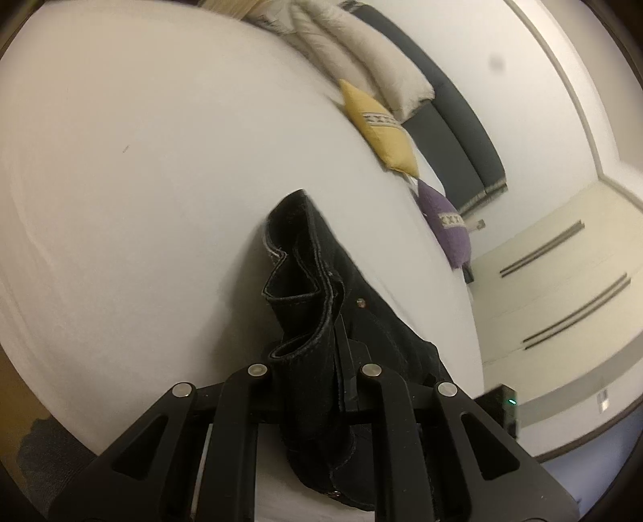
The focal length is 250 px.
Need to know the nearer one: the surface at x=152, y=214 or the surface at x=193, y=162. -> The surface at x=152, y=214.
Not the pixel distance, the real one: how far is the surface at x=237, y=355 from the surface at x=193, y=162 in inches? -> 6.6 in.
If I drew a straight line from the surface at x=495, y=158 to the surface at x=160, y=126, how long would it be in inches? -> 79.7 in.
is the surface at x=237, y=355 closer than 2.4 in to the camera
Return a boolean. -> False
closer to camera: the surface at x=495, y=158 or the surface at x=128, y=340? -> The surface at x=128, y=340.
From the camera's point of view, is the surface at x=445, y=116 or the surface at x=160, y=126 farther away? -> The surface at x=445, y=116.
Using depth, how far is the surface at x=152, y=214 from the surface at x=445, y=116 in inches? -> 72.3 in.
